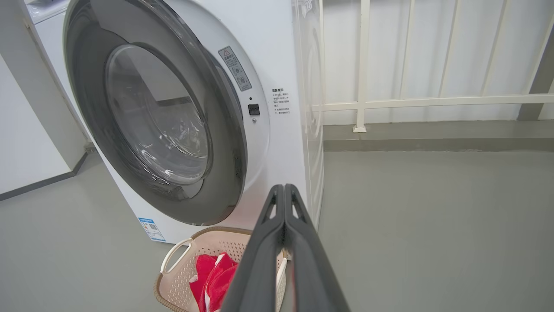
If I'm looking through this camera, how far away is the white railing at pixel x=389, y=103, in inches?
Its depth is about 48.6 in.
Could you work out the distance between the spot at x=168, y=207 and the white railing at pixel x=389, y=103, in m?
I'd say 1.268 m.
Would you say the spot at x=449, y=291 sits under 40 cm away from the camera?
no
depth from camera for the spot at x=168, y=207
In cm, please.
Depth: 58.4 cm.
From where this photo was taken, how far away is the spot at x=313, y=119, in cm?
60.0 cm or so.
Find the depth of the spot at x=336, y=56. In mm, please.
Roughly 1268 mm.
